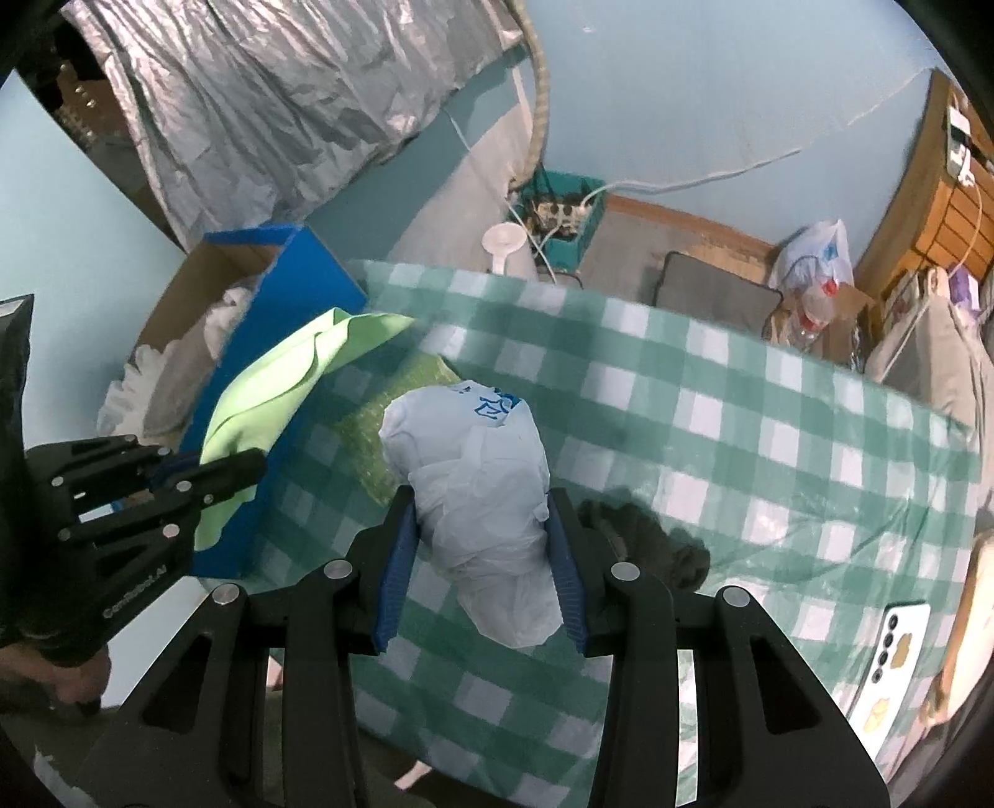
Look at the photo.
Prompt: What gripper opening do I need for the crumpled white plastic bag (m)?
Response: Approximately 0.039 m

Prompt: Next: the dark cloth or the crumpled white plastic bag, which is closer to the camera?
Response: The crumpled white plastic bag

